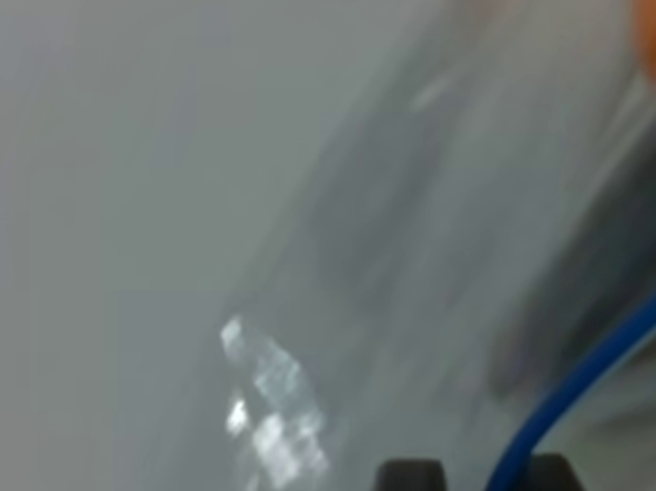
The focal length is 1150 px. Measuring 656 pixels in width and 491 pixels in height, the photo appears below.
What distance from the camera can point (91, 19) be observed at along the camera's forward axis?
0.318 m

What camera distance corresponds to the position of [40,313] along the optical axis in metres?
0.315

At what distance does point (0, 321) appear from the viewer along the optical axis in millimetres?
318

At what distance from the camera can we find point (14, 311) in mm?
317

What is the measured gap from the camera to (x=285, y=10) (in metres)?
0.302

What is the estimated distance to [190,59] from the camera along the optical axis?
12.15 inches

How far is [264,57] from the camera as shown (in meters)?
0.304

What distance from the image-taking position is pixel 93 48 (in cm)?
31.7
